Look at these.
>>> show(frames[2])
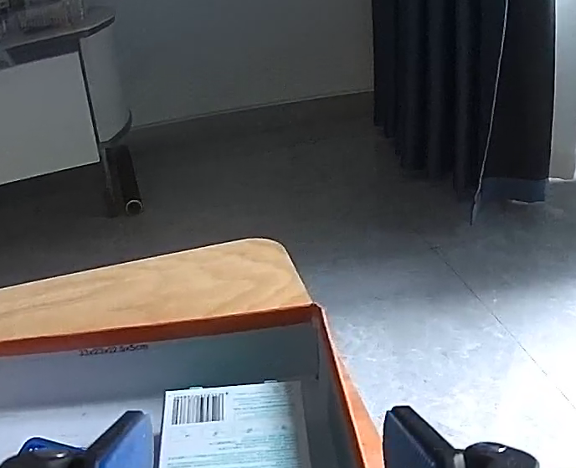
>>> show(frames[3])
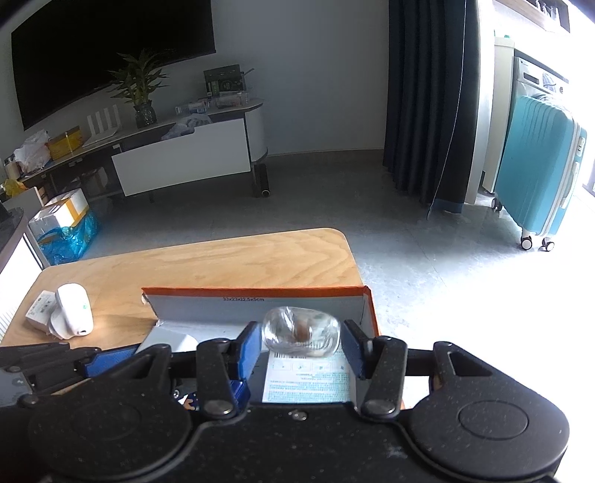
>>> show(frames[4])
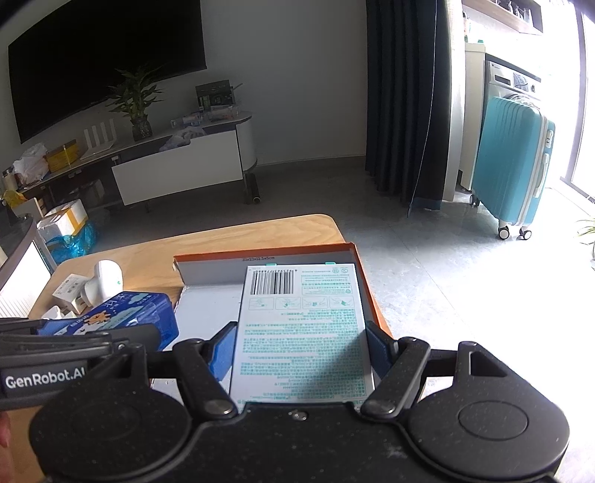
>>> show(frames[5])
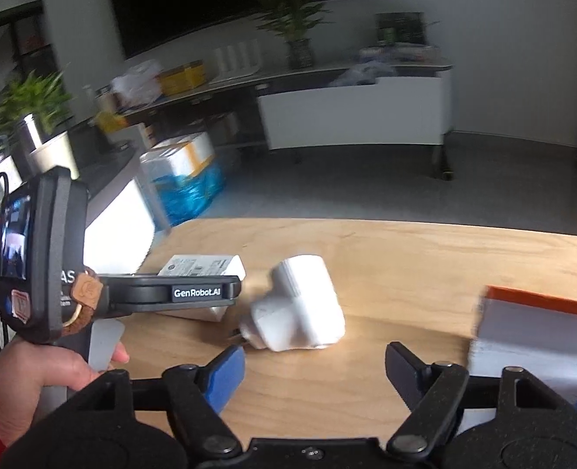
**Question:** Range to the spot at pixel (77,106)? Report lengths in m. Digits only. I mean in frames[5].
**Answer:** 1.73

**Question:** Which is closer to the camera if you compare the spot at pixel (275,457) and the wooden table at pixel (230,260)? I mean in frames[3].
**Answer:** spot at pixel (275,457)

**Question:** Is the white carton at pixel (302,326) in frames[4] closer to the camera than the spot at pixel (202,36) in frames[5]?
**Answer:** Yes.

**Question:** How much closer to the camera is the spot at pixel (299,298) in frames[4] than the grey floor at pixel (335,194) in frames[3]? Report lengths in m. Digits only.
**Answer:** 1.09

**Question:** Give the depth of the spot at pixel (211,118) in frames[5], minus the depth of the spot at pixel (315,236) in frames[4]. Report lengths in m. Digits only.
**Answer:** 0.96

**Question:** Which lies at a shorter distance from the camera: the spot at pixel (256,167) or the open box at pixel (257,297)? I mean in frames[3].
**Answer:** open box at pixel (257,297)

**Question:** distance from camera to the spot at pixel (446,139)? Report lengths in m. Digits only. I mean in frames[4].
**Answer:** 0.95

